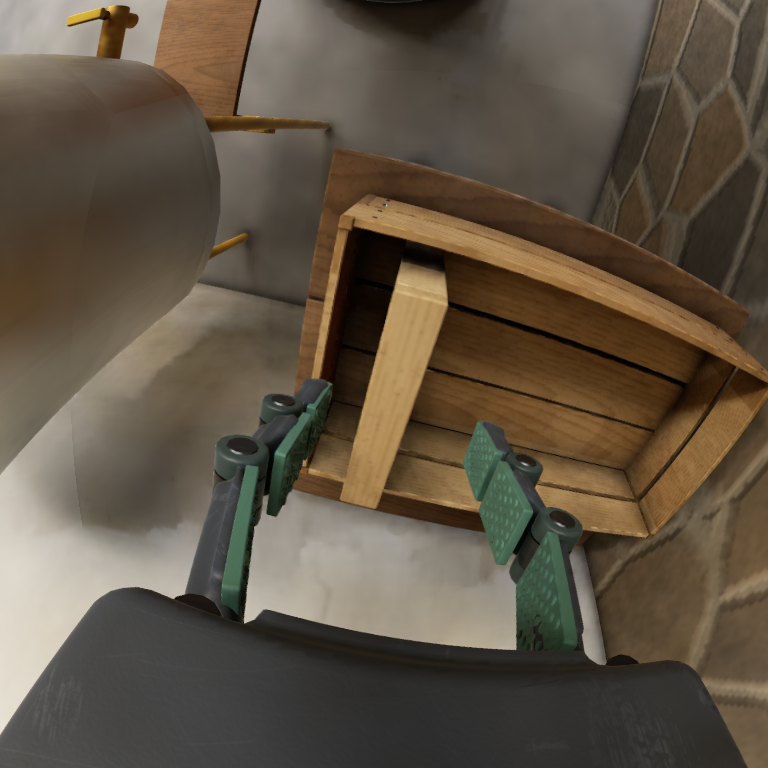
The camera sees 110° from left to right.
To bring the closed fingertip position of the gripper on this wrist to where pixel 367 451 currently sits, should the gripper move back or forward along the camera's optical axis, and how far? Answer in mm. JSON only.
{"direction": "forward", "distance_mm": 119}

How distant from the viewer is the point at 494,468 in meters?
0.155

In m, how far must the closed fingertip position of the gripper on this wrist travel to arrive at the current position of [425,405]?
0.278

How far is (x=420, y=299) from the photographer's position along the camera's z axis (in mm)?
218

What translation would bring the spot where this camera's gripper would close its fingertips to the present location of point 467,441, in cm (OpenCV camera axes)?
(9.1, 4.2, 28.7)

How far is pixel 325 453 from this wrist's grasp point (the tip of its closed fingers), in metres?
0.234

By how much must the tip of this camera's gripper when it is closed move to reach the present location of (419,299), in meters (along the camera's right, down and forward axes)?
(0.013, -0.072, 0.050)

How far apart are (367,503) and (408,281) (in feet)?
0.608

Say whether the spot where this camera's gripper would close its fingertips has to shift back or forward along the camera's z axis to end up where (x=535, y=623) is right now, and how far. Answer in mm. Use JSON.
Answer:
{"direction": "back", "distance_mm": 86}

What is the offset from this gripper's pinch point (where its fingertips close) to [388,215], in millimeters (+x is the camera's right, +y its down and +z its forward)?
(-4, -143, 94)

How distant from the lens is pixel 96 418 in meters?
0.622

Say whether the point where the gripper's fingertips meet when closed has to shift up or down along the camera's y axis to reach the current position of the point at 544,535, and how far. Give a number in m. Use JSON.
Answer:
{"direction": "down", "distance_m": 0.020}

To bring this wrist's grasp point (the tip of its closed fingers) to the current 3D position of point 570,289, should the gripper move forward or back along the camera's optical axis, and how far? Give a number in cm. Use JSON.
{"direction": "forward", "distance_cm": 7.5}

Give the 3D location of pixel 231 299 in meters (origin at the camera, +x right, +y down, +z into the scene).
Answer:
(-0.451, -0.250, 1.105)

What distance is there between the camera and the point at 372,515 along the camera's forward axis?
0.626 m

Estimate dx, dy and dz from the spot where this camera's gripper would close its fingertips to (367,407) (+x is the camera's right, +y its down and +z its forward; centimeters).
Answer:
(-1.8, -1.0, 9.6)

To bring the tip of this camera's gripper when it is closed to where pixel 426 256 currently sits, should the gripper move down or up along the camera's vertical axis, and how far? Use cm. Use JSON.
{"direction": "up", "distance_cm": 12.1}

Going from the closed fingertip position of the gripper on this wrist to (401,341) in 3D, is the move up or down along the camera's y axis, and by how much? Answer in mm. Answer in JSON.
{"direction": "up", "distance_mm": 50}

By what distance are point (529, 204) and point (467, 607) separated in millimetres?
532
